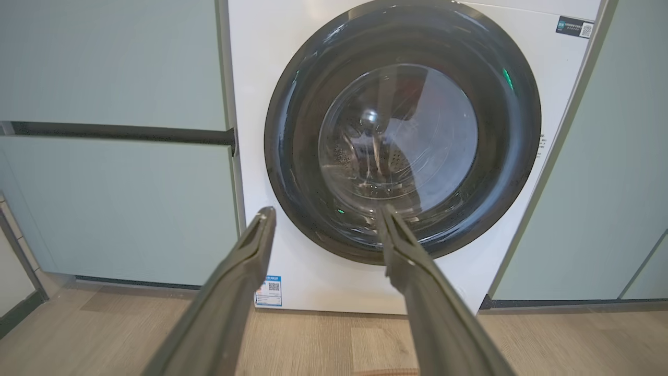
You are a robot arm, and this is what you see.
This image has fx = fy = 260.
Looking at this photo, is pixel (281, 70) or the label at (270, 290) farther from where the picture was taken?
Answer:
The label at (270, 290).
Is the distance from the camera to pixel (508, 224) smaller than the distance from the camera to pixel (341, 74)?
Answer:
No.
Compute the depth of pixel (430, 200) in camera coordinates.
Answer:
53.9cm.
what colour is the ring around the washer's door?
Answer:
it's a glossy black.
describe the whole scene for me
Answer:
a front-loading washing machine with a round door sits between pale blue-green cabinets on a light wood-look floor. two dark gripper fingers reach in from the bottom of the view, pointing towards the machine. the door is shut and there are stickers on the front of the machine.
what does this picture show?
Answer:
it shows a robot gripper in front of a closed front-loading washing machine set between cabinets.
